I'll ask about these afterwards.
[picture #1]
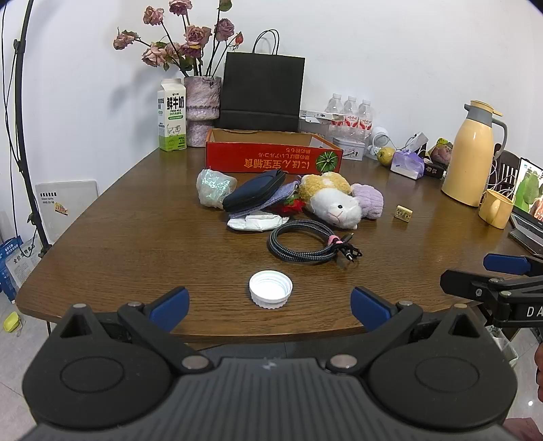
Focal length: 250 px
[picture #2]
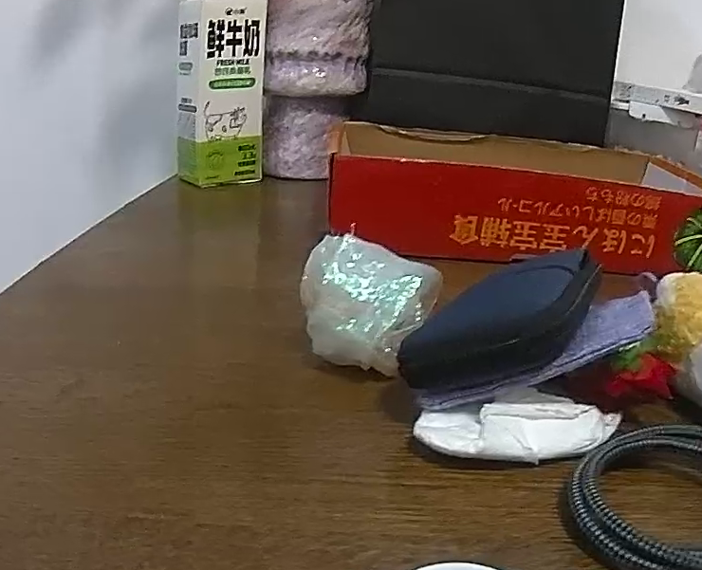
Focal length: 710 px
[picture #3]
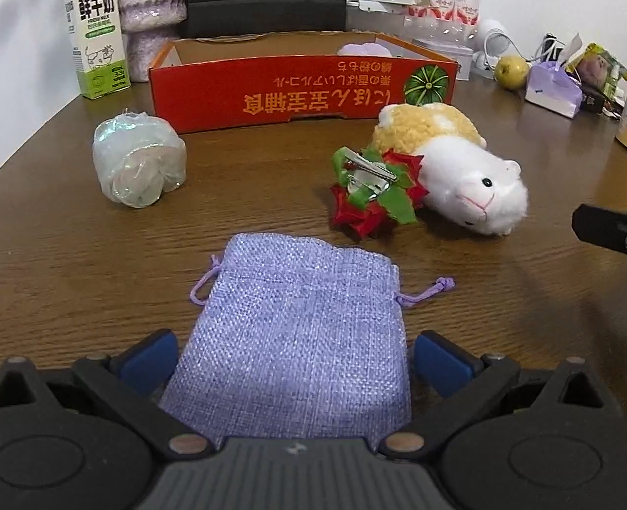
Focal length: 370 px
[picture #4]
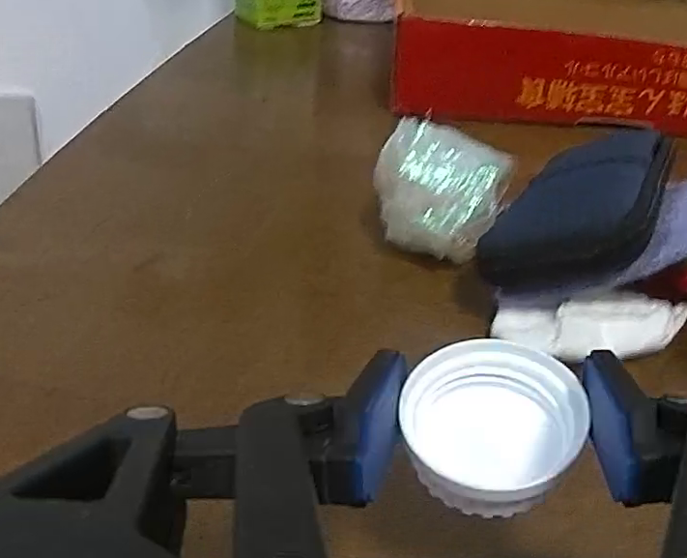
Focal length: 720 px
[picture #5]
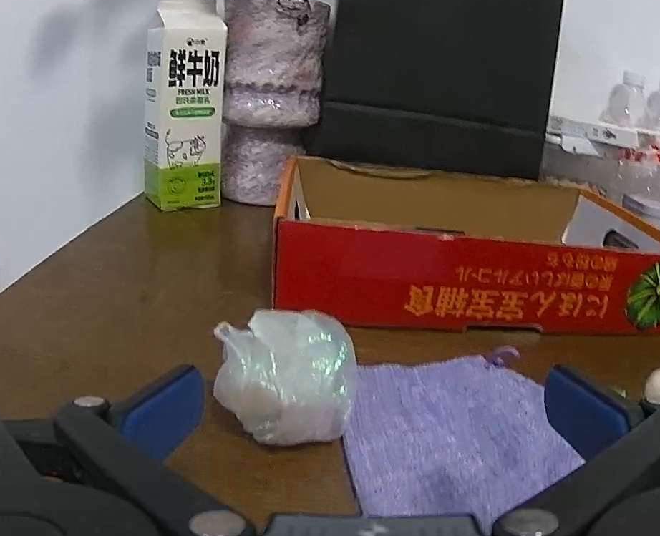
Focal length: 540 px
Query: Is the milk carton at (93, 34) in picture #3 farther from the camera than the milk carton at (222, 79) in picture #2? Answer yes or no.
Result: no
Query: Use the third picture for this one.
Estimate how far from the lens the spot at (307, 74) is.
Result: roughly 33.0 cm
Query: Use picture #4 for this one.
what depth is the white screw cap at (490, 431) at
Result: roughly 14.5 cm
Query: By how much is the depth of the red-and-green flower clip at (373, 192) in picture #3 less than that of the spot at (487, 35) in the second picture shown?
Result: 51.4 cm
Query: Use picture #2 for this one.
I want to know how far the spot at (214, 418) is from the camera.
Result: roughly 29.0 cm
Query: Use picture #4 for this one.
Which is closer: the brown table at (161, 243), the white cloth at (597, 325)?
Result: the white cloth
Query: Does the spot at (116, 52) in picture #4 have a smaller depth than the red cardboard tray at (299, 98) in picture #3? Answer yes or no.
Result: no
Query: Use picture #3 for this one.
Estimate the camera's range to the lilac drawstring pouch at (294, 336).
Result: roughly 15.3 cm
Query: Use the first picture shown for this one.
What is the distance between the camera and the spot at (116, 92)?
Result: roughly 75.2 cm
